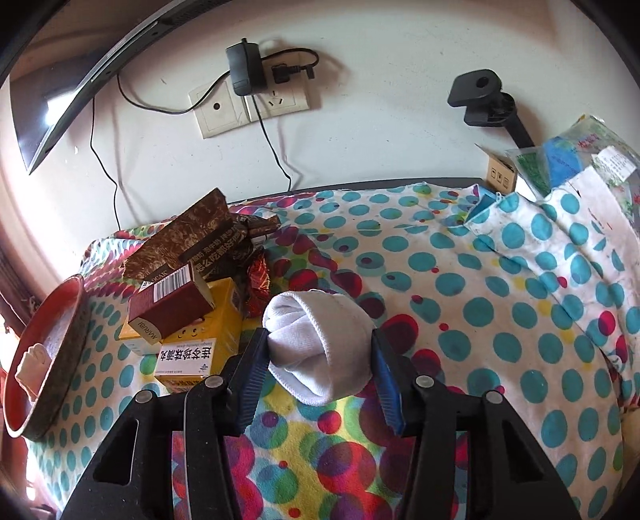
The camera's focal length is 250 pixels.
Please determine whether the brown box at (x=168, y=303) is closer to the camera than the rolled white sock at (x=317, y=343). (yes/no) no
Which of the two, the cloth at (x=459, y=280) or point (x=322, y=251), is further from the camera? point (x=322, y=251)
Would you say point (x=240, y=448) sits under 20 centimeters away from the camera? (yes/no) yes
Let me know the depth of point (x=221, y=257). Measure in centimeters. 17.5 centimeters
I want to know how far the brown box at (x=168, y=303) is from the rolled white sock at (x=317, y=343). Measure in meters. 0.107 meters
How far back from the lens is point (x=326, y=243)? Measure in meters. 0.240 meters
